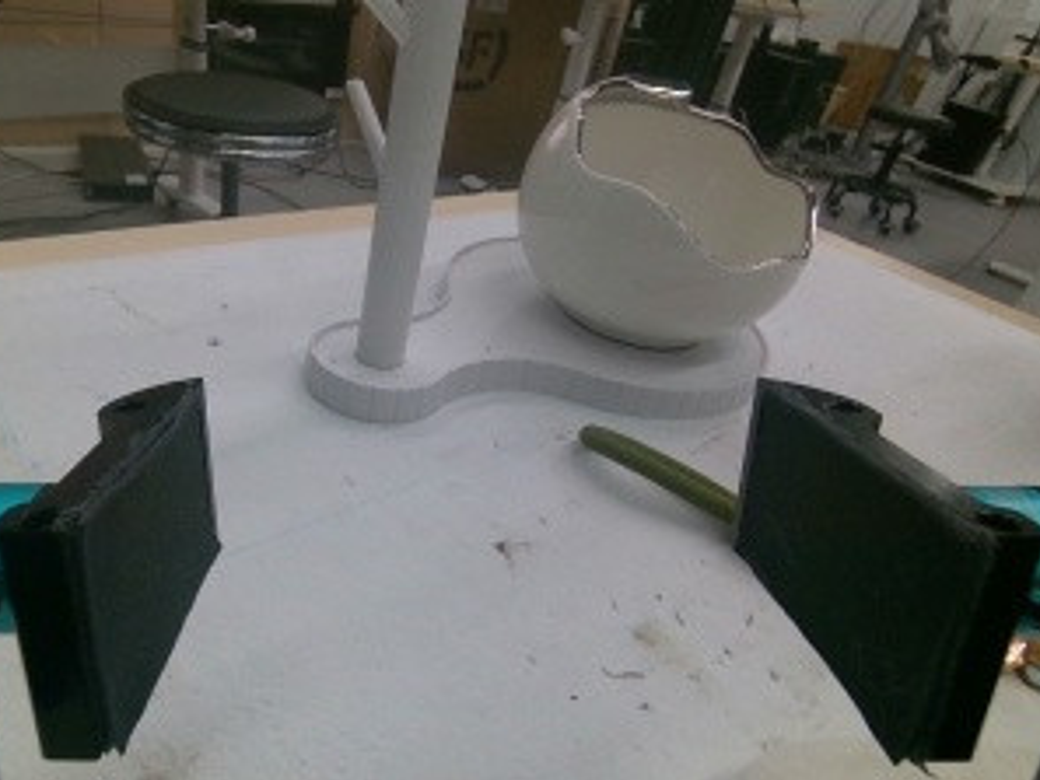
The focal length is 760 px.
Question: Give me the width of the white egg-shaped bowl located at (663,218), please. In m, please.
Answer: 0.126 m

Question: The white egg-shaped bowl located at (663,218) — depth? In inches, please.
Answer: Maybe 11.8 in.

